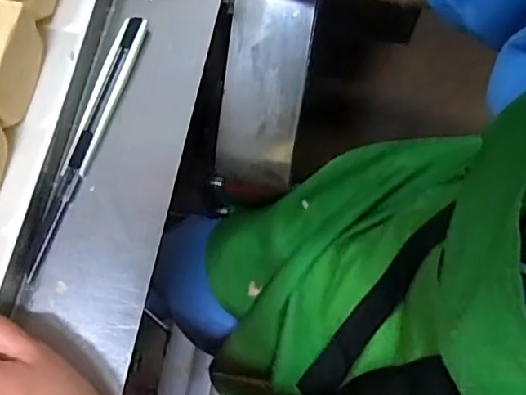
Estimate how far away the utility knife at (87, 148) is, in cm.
40.4
